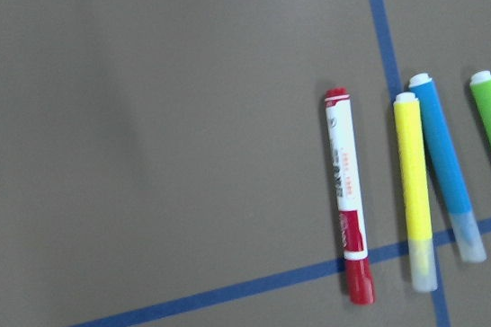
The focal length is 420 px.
[request] In the camera's image, would moving the yellow marker at x=406, y=106 straight to the right head it toward the green marker at x=484, y=83?
[reply] Yes.
[request] Which appears later when sweeping across the photo from right to left, the yellow marker at x=406, y=106 or the green marker at x=484, y=83?
[reply] The yellow marker.
[request] Where, left or right, would the blue pen at x=422, y=85 be in a left-right mirrored copy of the picture?
[reply] Left.
